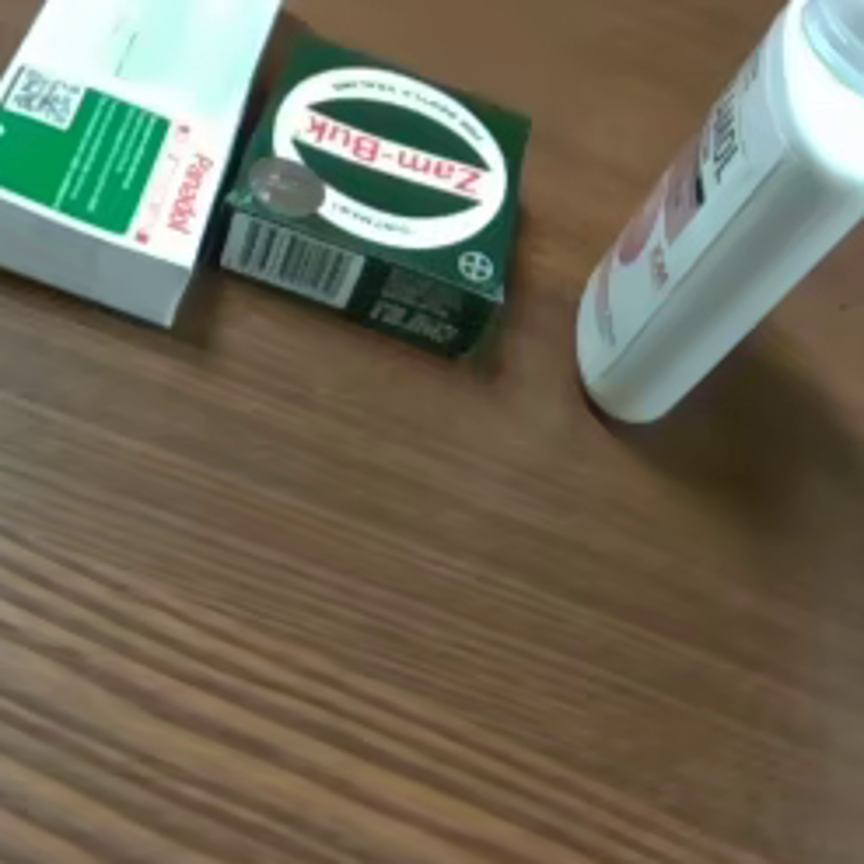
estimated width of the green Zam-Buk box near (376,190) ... 6 cm
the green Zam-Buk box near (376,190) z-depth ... 26 cm
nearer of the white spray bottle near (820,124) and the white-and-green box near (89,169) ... the white spray bottle
